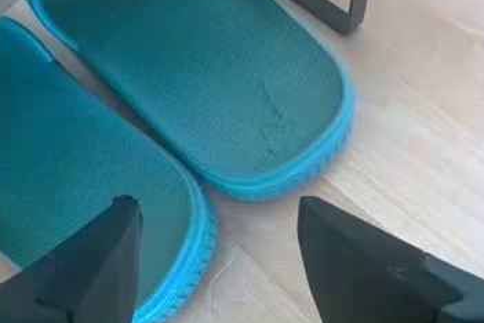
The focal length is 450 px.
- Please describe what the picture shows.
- The picture shows a pair of teal slip-on shoes with bright blue edges on a light wood-patterned floor, with a black gripper in the foreground.
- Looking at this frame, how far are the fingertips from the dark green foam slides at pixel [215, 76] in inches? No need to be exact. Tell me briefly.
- approx 4 inches
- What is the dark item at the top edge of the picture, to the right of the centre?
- It is part of a dark, angular frame resting on the floor.
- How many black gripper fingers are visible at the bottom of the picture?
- Two black gripper fingers are visible.
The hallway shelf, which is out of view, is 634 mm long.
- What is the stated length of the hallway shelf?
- 634 mm.
